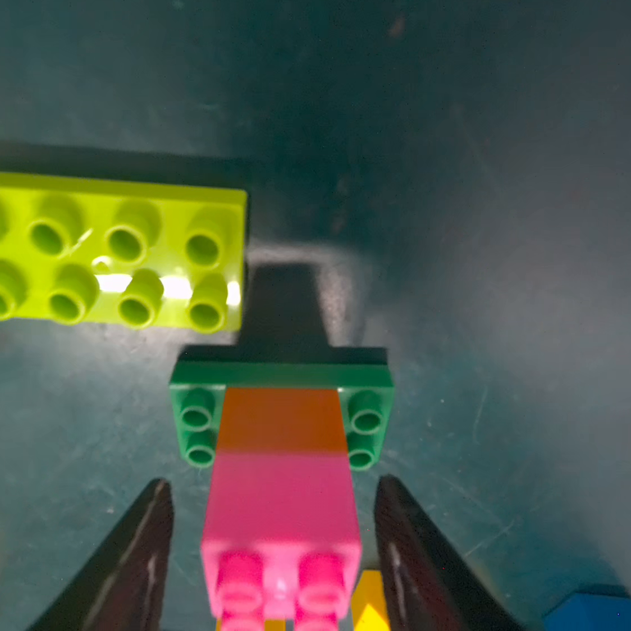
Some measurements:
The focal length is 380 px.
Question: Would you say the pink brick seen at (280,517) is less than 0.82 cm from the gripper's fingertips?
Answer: no

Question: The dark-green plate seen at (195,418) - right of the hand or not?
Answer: no

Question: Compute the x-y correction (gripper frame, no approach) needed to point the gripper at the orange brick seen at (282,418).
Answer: To point right at the orange brick seen at (282,418), I need to shift 0.4 cm to the right and 1.7 cm up.

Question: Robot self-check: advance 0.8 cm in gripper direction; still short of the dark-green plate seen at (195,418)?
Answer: yes

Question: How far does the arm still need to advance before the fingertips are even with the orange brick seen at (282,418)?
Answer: In the pointing direction, the distance still to close between the jaws and the orange brick seen at (282,418) is 1.0 cm.

